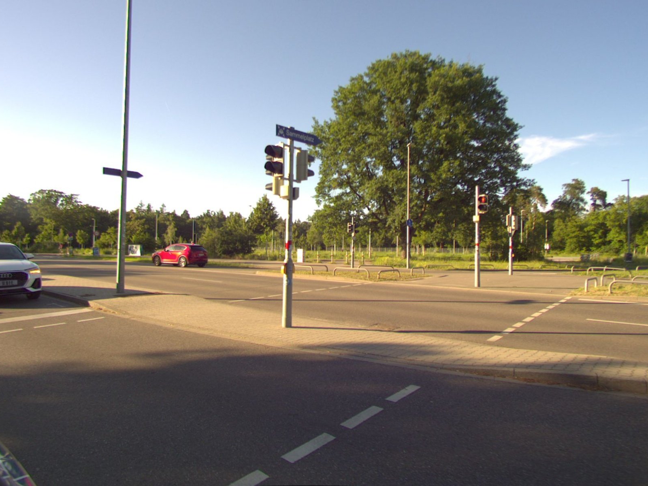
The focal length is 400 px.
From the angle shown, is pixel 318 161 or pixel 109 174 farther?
pixel 318 161

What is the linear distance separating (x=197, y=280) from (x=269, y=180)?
36.0ft

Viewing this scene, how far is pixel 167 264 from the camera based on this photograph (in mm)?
27841

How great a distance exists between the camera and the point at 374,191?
3329cm

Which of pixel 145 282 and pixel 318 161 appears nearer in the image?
pixel 145 282

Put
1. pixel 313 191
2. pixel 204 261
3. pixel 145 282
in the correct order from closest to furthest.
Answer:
pixel 145 282, pixel 204 261, pixel 313 191

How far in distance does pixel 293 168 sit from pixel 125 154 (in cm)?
648

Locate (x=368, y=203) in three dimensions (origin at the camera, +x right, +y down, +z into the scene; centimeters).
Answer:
(382, -332, 3504)

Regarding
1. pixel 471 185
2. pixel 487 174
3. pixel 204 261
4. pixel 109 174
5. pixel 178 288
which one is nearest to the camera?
pixel 109 174

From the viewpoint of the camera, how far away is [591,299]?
10.9 m

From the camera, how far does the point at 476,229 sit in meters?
44.5

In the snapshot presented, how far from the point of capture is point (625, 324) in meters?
7.24

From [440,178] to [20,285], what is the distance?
28772mm

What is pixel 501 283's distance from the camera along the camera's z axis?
15756 mm

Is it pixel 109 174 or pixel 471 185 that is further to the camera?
pixel 471 185

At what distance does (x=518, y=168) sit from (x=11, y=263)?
35660 millimetres

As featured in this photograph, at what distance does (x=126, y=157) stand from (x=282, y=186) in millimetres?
6650

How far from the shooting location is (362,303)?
10.1m

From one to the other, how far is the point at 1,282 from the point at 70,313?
9.11 ft

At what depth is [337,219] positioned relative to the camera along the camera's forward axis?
4537 centimetres

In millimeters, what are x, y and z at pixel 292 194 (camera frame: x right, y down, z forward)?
(-557, -836, 7108)

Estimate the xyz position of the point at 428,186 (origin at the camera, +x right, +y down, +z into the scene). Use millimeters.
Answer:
(9450, -4972, 36853)

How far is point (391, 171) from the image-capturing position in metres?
36.0
